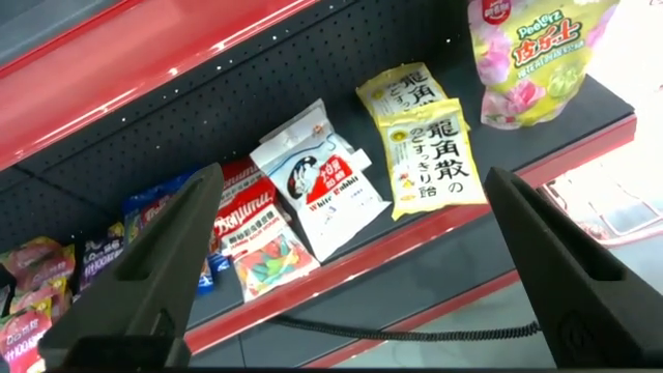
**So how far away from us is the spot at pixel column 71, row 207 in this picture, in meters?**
Roughly 0.633 m.

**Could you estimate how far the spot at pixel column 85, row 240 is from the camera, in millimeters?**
Estimated at 674 mm.

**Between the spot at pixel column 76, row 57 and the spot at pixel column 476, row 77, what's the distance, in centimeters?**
I get 58.6 cm.

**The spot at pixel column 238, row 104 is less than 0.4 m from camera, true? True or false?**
False

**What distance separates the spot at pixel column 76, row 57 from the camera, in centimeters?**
16.8 cm.

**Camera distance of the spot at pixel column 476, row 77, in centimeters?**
59.5 cm from the camera.

